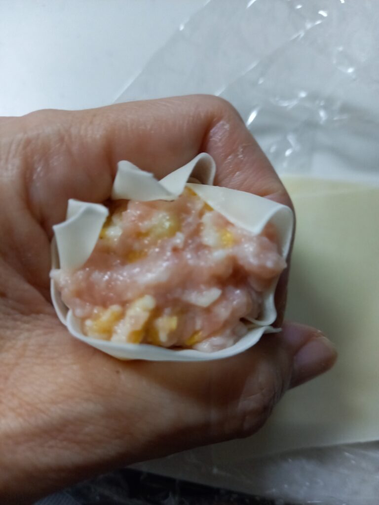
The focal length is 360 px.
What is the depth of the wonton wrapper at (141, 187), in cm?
10.9
